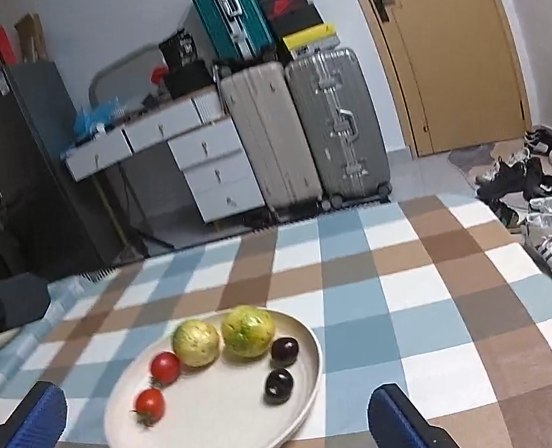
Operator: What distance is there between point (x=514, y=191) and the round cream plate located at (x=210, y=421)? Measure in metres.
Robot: My estimate is 1.573 metres.
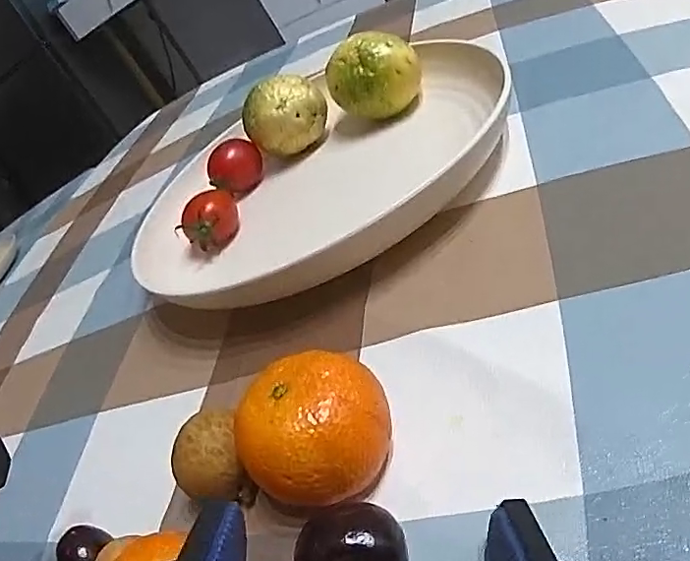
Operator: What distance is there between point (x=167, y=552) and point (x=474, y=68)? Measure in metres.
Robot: My estimate is 0.253 metres.
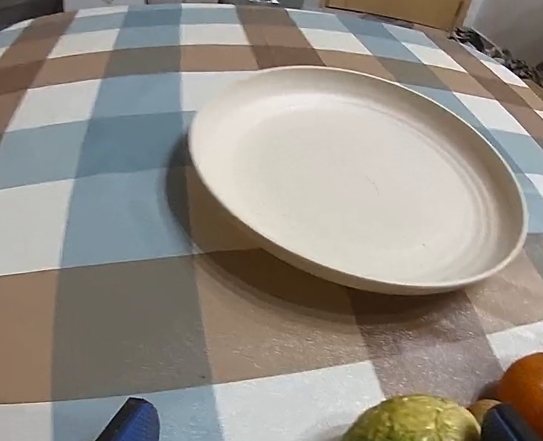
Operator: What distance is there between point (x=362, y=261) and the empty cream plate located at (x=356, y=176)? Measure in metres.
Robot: My estimate is 0.067 metres.
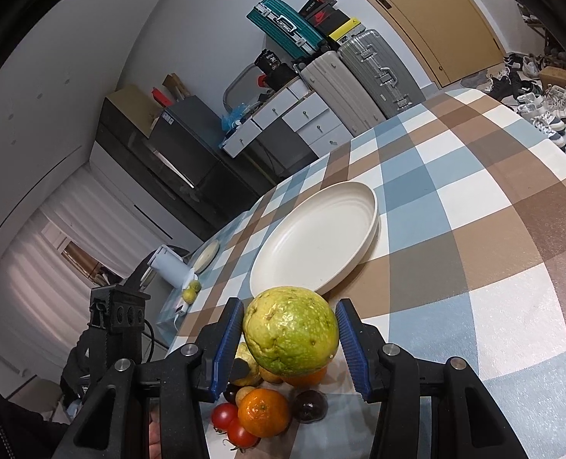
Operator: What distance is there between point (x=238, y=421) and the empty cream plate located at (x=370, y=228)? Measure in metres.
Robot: My estimate is 0.213 metres.
